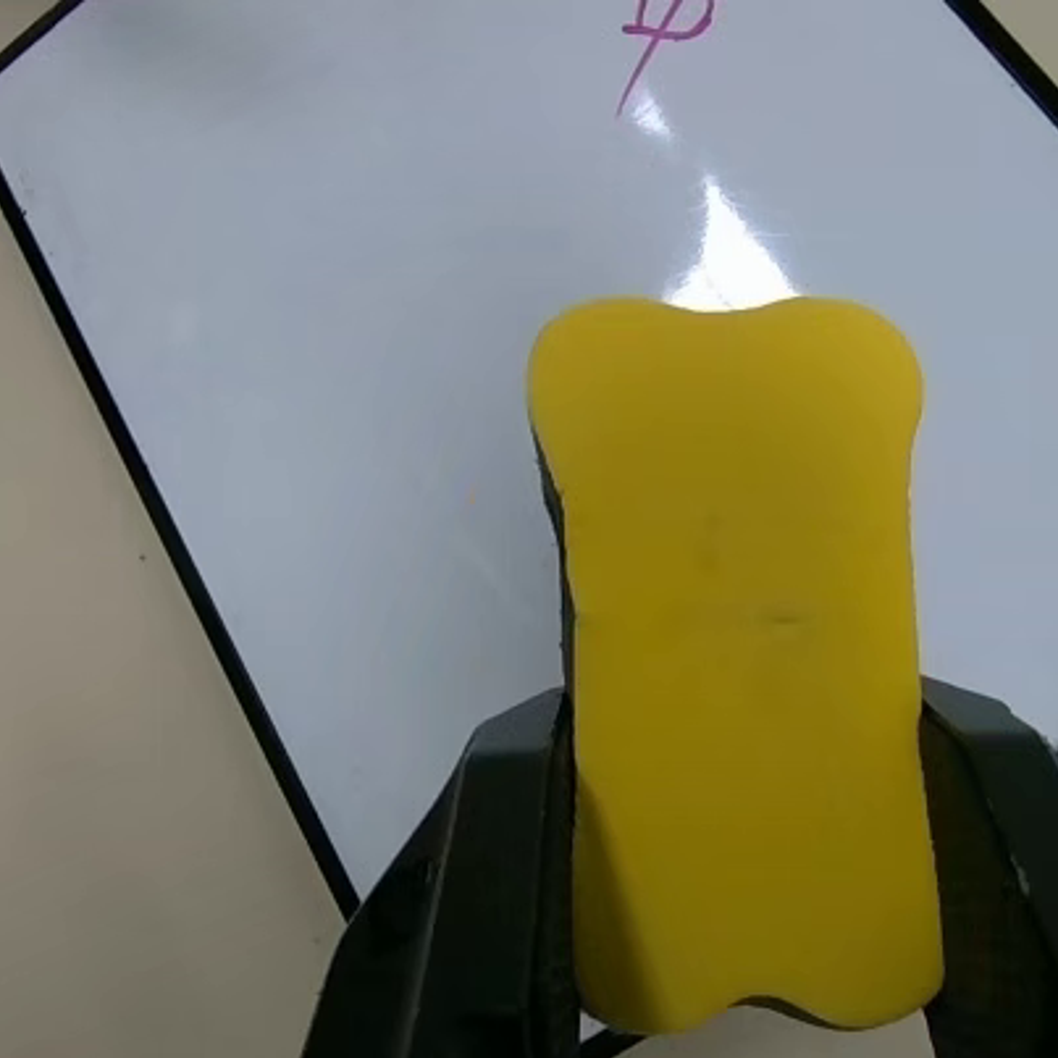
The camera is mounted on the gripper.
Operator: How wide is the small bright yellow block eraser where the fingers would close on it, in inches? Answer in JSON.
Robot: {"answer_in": 1.2}
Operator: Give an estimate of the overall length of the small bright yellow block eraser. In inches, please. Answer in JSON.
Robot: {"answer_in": 2.4}
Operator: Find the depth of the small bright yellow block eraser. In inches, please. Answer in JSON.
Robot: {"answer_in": 3.6}
